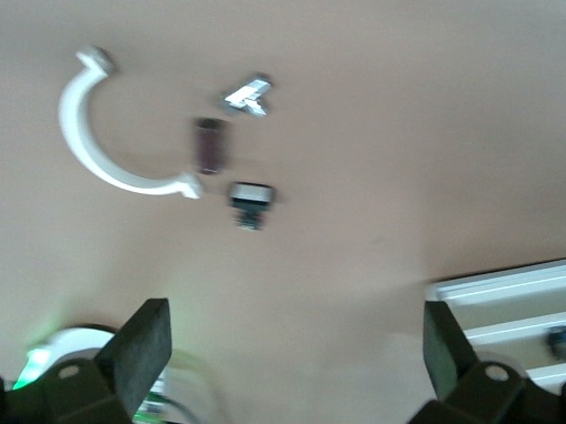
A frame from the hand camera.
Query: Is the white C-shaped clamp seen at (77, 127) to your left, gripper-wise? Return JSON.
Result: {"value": true}
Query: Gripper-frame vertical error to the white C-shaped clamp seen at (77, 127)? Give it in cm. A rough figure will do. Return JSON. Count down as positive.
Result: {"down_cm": -7}
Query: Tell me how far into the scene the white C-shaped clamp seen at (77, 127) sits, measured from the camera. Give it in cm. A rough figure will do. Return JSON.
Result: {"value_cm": 49}
